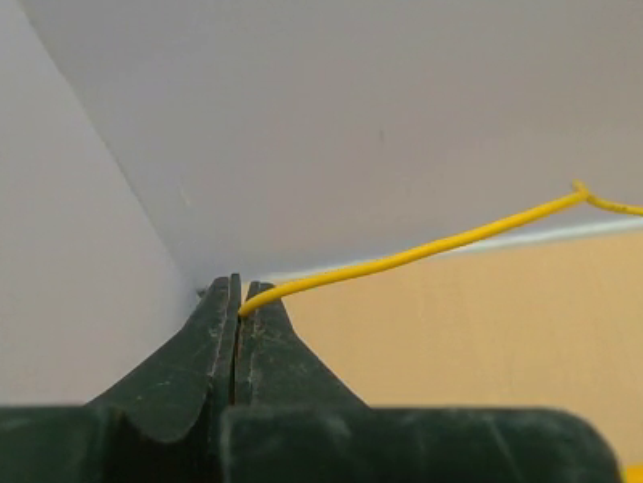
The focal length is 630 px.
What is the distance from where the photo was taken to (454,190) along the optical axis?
51.6cm

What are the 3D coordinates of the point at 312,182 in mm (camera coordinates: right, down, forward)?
(-8, -48, 514)

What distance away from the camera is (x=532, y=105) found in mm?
453

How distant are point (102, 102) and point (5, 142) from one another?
0.343ft

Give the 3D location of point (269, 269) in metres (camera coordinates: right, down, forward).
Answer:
(-0.050, 0.026, 0.594)

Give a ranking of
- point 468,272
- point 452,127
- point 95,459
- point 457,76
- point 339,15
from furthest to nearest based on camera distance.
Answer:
point 468,272
point 452,127
point 457,76
point 339,15
point 95,459

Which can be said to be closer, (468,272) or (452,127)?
(452,127)

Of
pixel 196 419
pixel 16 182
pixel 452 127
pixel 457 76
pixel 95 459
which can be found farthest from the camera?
pixel 452 127

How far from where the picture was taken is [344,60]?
428 millimetres

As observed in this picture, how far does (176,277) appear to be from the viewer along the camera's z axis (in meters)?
0.586

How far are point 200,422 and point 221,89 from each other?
0.405 m

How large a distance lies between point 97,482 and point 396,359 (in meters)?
0.466

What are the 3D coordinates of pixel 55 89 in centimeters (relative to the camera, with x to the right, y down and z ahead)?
(-18.6, -10.6, 42.3)

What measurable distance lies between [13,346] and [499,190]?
0.373m

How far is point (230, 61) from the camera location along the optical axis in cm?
42.9

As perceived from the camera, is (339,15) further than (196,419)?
Yes

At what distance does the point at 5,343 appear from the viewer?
0.341 m

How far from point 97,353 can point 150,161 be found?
0.159m

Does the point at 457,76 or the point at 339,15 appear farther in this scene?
the point at 457,76

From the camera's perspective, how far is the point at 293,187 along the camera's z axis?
51.9 centimetres

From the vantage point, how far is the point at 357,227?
55.1cm

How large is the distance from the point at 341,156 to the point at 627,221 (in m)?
0.239

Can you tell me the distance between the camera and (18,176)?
370mm
